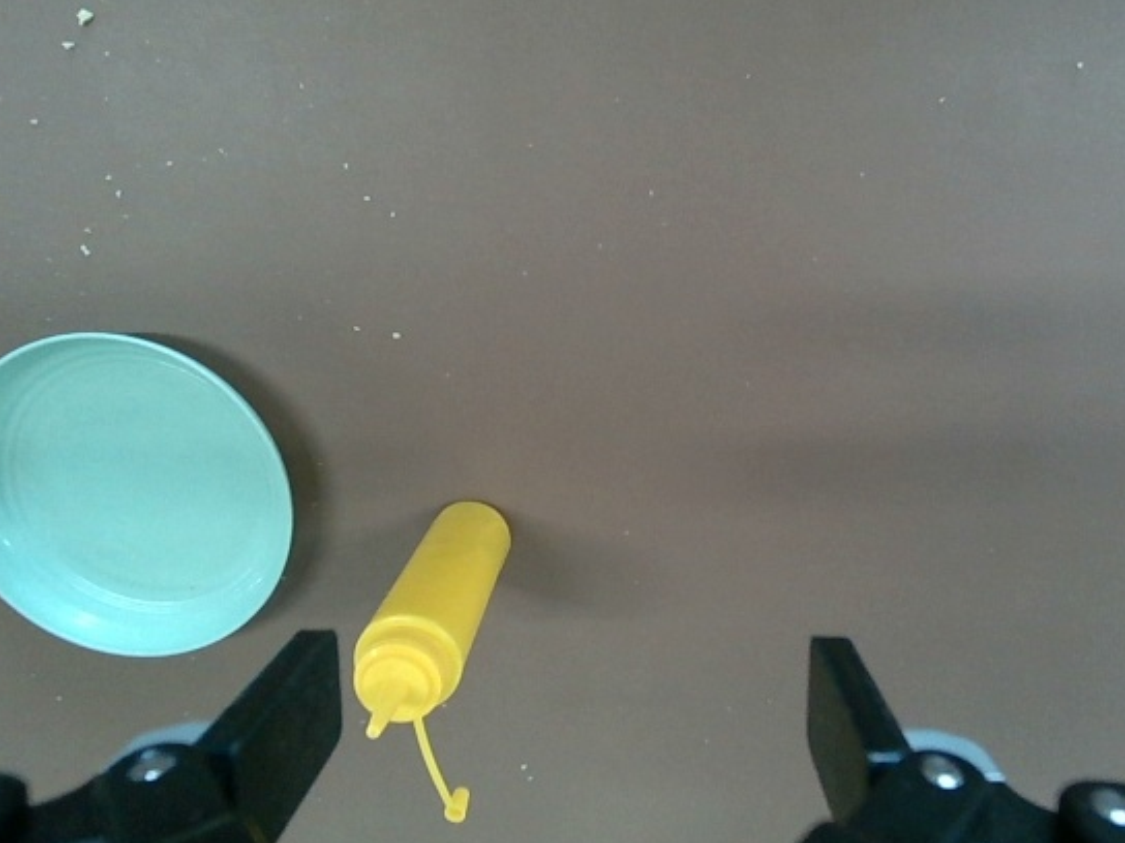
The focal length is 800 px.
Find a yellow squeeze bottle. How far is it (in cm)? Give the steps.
Pixel: (439, 612)
Edge pixels: (357, 644), (465, 662)
Size in the image = sqrt((465 - 357)^2 + (662 - 644)^2) = 109 px
Actual size: about 4.8 cm
Depth = focal length * actual size / size in the image = 800 * 4.8 / 109 = 35.2 cm
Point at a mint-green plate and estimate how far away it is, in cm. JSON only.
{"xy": [123, 494], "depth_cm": 47.3}
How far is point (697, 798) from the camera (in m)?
0.521
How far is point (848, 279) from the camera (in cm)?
43.9
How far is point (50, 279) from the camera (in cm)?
44.7
